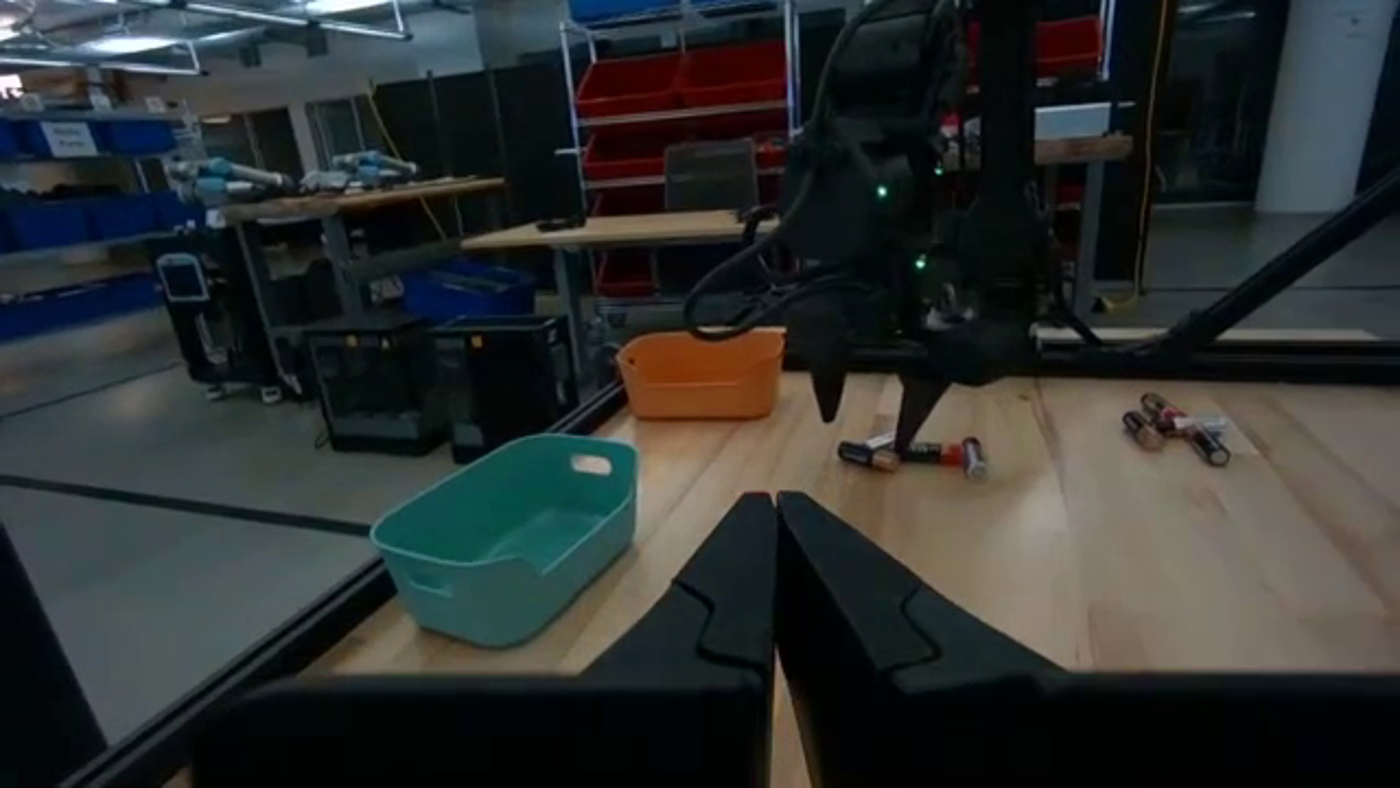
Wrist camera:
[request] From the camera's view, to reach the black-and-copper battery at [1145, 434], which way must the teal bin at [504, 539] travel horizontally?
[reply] Right.
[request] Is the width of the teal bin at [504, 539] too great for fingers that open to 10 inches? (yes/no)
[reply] No.
